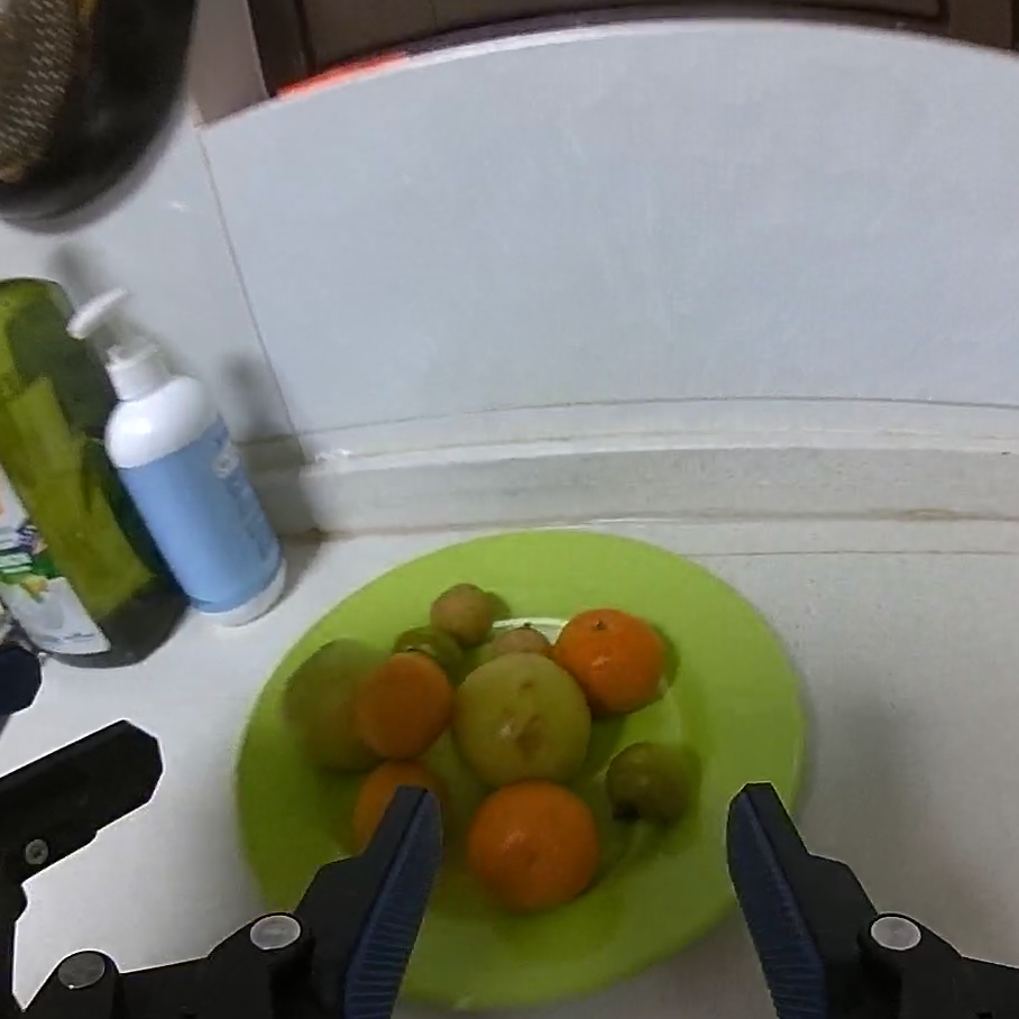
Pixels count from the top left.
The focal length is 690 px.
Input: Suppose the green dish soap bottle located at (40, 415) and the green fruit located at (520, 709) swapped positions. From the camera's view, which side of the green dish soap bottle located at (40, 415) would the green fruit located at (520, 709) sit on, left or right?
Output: left
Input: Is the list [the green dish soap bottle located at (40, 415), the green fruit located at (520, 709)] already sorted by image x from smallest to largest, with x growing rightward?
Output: yes
